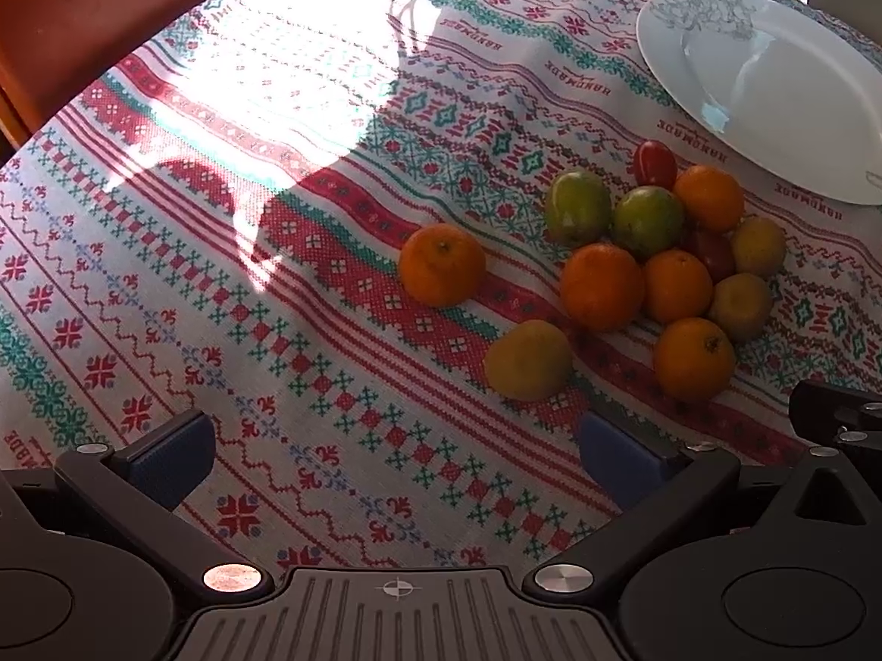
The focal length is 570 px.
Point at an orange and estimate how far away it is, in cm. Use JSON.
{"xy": [602, 279], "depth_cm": 19.3}
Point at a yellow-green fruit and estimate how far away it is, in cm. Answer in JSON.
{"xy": [527, 364], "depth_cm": 18.1}
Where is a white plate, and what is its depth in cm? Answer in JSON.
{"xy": [779, 88], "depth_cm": 27.5}
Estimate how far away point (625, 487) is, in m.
0.110
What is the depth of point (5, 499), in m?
0.067
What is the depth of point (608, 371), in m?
0.198
